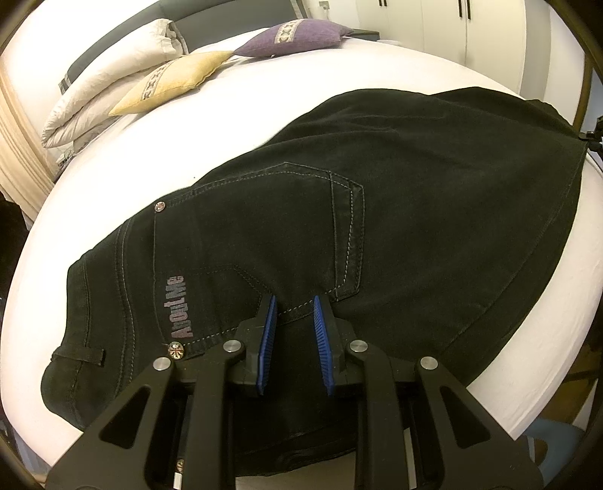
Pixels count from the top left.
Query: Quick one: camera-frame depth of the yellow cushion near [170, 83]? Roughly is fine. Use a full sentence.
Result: The yellow cushion near [170, 83] lies at roughly 23 inches from the camera.
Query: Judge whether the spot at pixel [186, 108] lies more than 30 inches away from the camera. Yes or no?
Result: No.
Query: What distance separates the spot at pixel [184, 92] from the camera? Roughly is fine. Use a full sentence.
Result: The photo places the spot at pixel [184, 92] at a depth of 24 inches.
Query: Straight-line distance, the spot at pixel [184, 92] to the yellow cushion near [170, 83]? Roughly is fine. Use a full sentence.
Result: Measured in 3D, the distance from the spot at pixel [184, 92] to the yellow cushion near [170, 83] is 3 inches.
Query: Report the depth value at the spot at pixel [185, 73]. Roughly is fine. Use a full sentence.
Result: Along the camera's viewing axis, the spot at pixel [185, 73] is 23 inches out.
